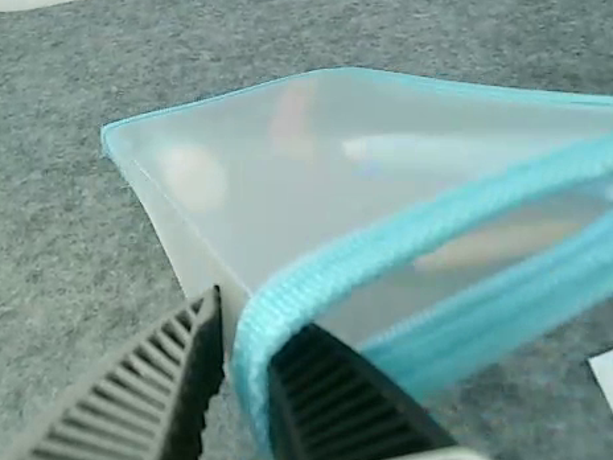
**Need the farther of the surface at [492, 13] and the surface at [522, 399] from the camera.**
surface at [492, 13]

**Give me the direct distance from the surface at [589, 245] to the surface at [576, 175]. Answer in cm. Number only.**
2

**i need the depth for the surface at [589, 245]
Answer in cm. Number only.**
12

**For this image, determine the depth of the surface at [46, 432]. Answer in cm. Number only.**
8

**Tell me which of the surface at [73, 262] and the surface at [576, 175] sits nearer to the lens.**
surface at [576, 175]

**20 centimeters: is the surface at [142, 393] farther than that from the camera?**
No.

